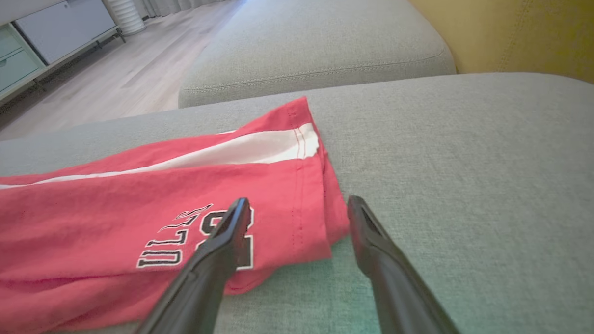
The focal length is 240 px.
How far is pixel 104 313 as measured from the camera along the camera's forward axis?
124 mm

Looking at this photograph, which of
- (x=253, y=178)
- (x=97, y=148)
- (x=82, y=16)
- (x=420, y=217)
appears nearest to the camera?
(x=420, y=217)

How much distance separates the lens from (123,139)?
0.938 ft

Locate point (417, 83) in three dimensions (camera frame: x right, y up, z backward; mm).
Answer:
(144, 100, -296)

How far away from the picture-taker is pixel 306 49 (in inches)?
18.46

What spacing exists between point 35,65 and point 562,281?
2.695 metres

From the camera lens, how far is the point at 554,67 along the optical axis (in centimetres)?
35.4

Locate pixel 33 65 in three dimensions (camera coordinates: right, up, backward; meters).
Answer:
(-1.904, 0.742, -1.668)

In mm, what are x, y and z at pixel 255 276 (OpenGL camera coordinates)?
(-23, -60, -127)

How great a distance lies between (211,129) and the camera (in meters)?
0.266

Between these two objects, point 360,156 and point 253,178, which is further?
point 360,156

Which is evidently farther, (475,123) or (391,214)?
(475,123)

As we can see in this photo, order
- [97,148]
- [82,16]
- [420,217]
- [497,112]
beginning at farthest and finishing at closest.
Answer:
[82,16] > [97,148] > [497,112] > [420,217]

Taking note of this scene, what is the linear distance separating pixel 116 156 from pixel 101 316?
5.53 inches

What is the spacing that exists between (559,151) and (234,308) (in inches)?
10.08

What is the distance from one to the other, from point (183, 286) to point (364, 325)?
9.3 cm

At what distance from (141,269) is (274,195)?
83 mm

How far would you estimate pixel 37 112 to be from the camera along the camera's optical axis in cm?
157.5

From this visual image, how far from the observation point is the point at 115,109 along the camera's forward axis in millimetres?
1365

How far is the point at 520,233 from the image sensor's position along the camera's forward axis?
0.136 m

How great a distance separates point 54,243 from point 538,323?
0.915 feet

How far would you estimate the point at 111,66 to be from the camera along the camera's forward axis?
2.003 metres

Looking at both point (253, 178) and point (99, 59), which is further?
point (99, 59)
